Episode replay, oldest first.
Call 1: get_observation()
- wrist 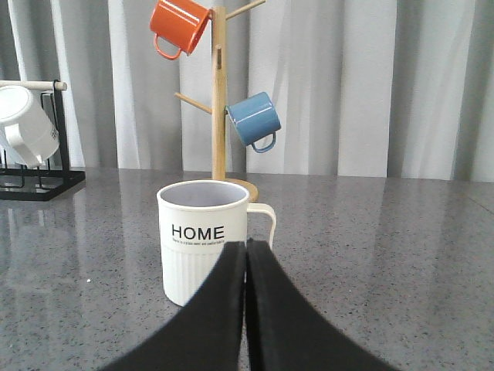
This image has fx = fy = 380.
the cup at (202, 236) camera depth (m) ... 0.316
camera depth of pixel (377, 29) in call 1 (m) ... 0.686
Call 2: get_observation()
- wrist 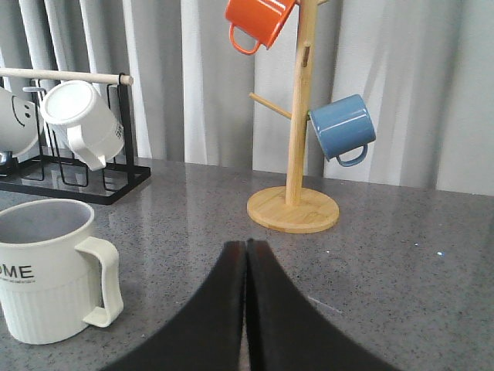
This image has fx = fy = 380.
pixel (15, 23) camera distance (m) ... 0.747
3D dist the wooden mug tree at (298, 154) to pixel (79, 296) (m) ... 0.318
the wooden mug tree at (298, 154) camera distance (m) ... 0.518
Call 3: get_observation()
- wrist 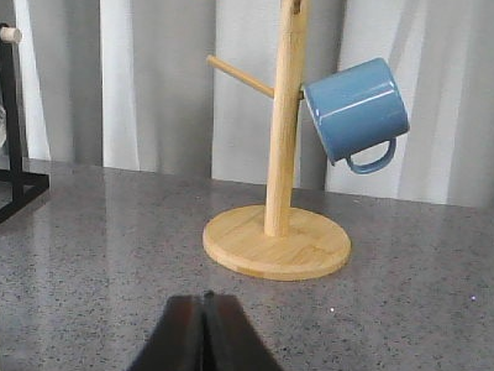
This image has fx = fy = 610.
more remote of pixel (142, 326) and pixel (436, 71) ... pixel (436, 71)
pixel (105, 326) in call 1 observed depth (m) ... 0.320
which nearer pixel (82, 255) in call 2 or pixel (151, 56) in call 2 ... pixel (82, 255) in call 2
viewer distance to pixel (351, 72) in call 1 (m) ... 0.719
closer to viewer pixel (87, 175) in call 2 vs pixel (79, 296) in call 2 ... pixel (79, 296) in call 2
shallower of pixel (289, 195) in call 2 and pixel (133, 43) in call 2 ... pixel (289, 195) in call 2
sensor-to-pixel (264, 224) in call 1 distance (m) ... 0.527
